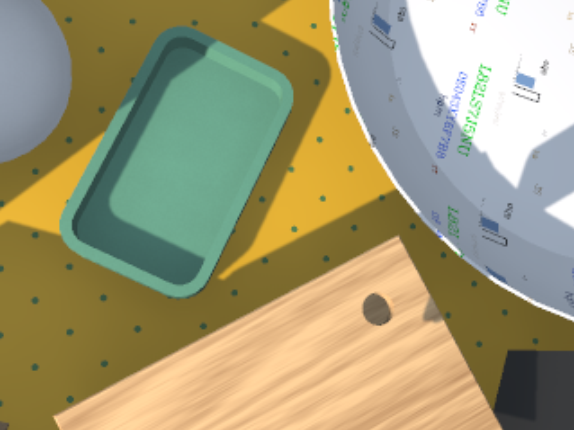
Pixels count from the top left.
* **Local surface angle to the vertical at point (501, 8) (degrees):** 90
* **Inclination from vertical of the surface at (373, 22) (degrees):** 55
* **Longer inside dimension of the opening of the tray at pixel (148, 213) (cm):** 7.6
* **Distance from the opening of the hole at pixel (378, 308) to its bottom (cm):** 0.6
